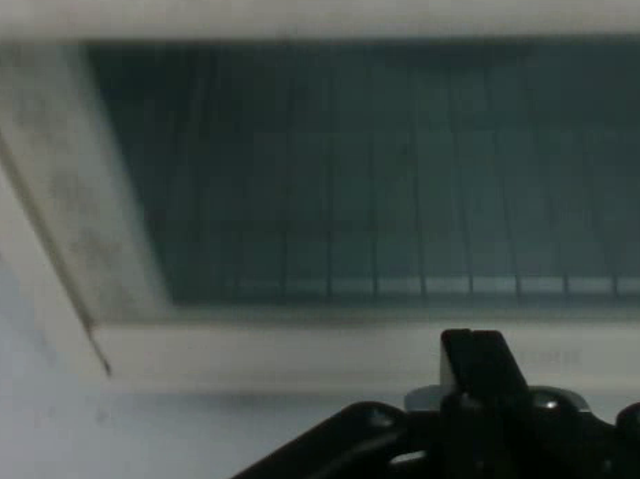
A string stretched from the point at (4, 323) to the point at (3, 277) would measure 3.2 cm.
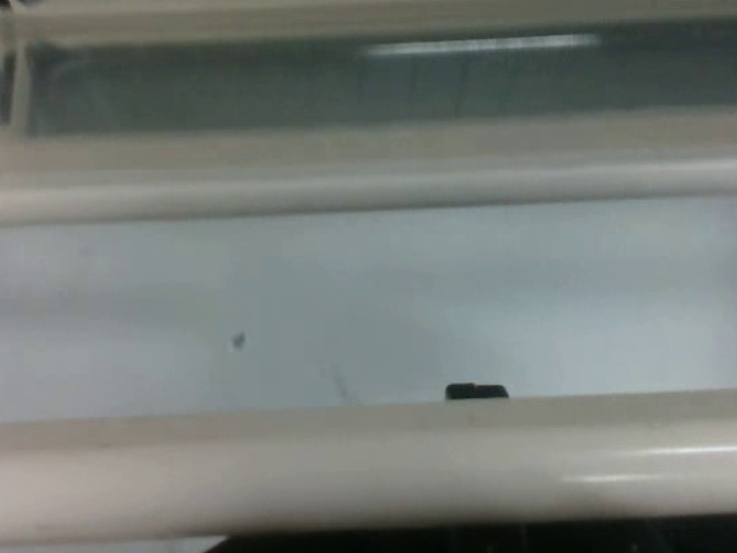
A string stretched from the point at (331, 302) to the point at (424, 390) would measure 5.2 cm.
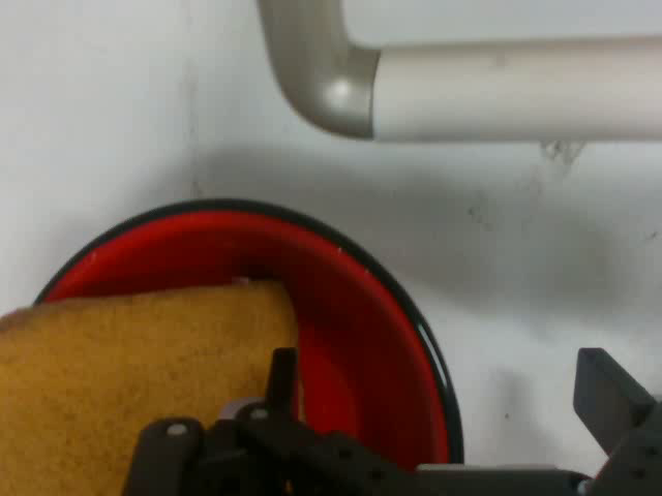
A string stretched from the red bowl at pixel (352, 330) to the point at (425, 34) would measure 12.0 cm.
